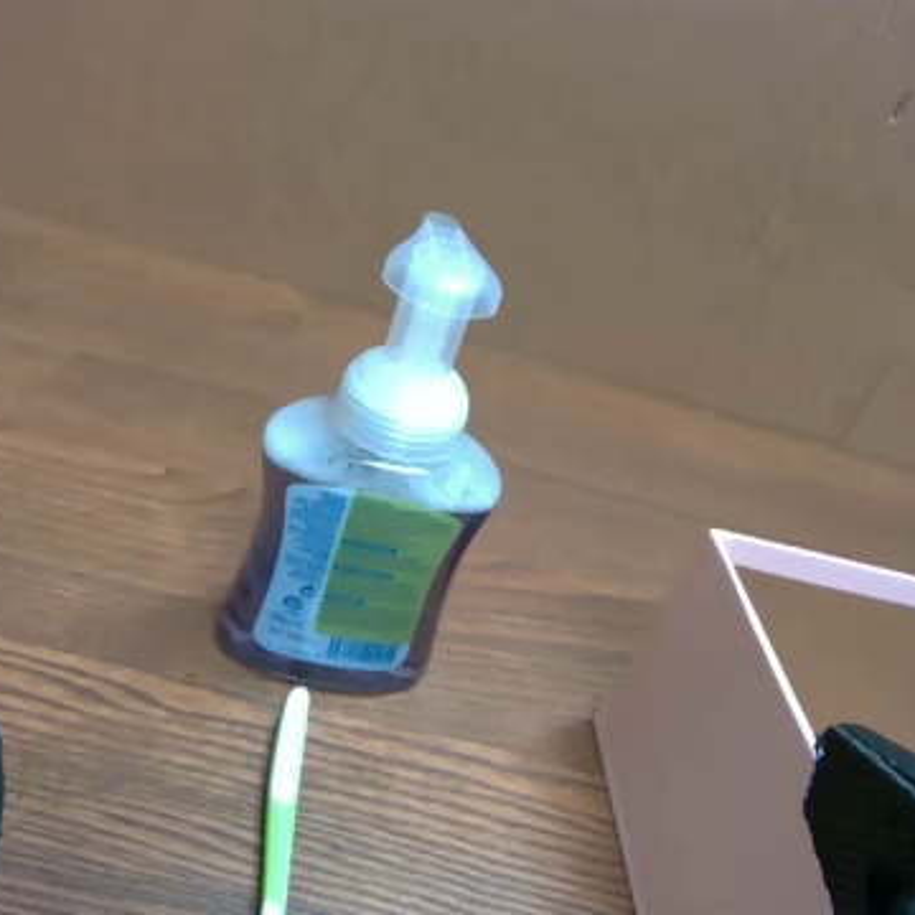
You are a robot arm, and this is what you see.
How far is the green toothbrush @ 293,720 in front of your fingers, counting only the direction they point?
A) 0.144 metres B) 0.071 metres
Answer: A
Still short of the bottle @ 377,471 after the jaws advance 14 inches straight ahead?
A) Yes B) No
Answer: B
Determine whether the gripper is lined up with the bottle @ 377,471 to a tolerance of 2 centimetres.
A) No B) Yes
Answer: A
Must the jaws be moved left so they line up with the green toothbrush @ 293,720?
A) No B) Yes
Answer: B
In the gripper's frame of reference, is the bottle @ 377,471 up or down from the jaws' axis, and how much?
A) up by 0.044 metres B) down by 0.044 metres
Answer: B
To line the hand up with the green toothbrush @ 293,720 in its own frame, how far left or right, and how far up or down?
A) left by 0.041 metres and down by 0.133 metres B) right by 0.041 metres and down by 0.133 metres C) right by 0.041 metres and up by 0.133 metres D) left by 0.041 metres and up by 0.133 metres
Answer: A
